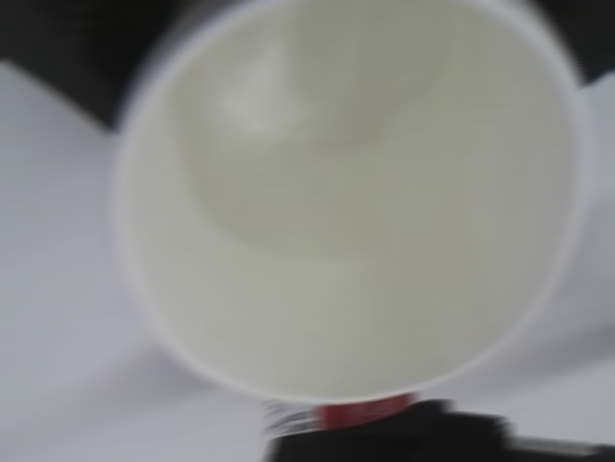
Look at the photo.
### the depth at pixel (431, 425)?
Around 22.8 cm.

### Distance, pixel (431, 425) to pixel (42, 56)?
Around 20.2 cm.

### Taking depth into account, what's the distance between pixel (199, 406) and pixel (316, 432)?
Around 16.4 cm.

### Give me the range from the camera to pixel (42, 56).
Around 7.4 cm.

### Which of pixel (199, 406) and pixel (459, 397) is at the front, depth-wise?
Pixel (199, 406).

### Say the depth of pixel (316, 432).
Around 23.9 cm.

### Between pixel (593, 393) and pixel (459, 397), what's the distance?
Around 13.0 cm.

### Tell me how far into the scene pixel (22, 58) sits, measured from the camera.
Around 7.4 cm.

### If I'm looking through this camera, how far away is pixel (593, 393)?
Around 47.6 cm.

